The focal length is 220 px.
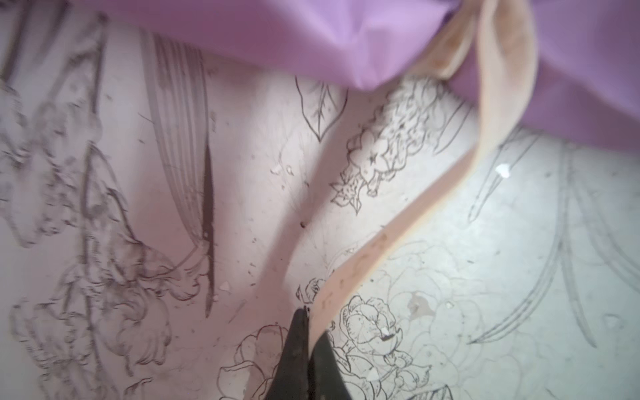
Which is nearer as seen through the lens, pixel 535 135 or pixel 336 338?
pixel 535 135

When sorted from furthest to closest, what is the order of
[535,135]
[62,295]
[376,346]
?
[62,295]
[376,346]
[535,135]

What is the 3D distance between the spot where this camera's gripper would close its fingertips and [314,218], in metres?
0.04

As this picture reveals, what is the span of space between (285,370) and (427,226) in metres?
0.08

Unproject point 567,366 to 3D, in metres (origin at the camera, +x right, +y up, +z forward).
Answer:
(0.116, -0.071, 0.100)

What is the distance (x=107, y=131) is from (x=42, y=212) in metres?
0.08

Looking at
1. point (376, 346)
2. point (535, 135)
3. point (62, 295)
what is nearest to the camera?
point (535, 135)

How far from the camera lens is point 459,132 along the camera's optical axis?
0.10m

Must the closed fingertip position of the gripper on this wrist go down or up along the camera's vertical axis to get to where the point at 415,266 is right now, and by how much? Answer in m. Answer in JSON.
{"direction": "up", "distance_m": 0.019}

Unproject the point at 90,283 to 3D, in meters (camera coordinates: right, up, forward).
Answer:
(-0.148, -0.056, 0.153)

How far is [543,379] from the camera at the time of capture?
0.337ft

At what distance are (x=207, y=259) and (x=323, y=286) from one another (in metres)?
0.07

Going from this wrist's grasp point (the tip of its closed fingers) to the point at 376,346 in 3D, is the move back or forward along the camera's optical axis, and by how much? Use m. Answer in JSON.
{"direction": "forward", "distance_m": 0.023}

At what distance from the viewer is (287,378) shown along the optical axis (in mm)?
60

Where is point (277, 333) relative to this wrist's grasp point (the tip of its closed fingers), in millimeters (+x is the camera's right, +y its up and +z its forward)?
(-16, -23, 33)

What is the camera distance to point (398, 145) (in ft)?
0.34

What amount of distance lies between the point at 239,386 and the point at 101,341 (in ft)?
0.35

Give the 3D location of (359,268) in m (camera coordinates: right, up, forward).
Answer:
(0.025, -0.033, 0.109)

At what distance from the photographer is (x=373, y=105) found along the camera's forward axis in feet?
0.34

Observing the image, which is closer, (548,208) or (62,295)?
(548,208)

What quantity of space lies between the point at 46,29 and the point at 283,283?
198mm

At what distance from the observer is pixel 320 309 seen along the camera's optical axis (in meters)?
0.09

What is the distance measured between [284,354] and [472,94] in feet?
0.37

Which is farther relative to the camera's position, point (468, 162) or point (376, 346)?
point (376, 346)

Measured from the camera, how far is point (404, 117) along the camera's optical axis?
0.328 feet

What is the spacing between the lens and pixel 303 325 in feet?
0.26

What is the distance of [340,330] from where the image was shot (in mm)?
119
